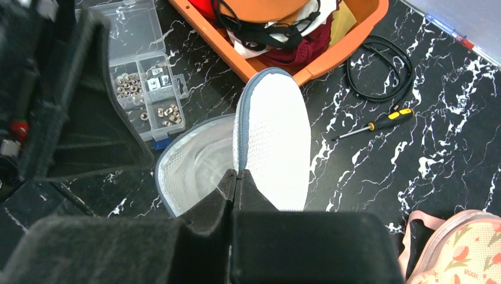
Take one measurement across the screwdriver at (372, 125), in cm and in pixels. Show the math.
Actual span ≈ 15.6 cm
Endpoints: (332, 139), (413, 112)
Span in the image = sqrt((413 - 332)^2 + (139 - 112)^2) = 85 px
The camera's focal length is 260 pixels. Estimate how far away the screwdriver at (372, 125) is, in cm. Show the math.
Depth = focal length * actual span / span in the image = 260 * 15.6 / 85 = 47.7 cm
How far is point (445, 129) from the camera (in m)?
0.48
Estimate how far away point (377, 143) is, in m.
0.46
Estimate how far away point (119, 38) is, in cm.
45.5
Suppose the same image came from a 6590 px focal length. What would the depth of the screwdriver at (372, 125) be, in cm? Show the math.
Depth = focal length * actual span / span in the image = 6590 * 15.6 / 85 = 1209.5 cm
